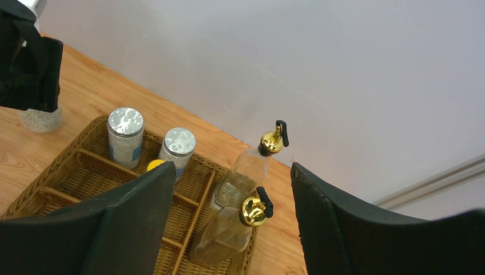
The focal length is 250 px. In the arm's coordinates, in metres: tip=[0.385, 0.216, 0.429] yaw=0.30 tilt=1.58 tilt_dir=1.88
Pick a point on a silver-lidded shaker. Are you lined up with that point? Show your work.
Silver-lidded shaker: pixel (125, 118)
Where the gripper would land, going straight down: below the picture
Error right in the picture: about -0.111 m
Error up in the picture: about 0.213 m
Picture right, in the arm's axes = (cos(yaw), sin(yaw)) = (cos(0.30), sin(0.30)) = (0.955, 0.296)
Picture up, in the arm's axes = (-sin(yaw), cos(yaw)) = (-0.296, 0.955)
Move = error right * picture right + error up * picture up = -0.111 * (0.955, 0.296) + 0.213 * (-0.296, 0.955) = (-0.169, 0.171) m
Goal = tip + move = (0.385, 0.216) + (-0.169, 0.171) = (0.216, 0.387) m
Length of the move = sqrt((-0.169)^2 + 0.171^2) = 0.240 m
Lined up (within 0.02 m)? 0.240 >= 0.02, so no
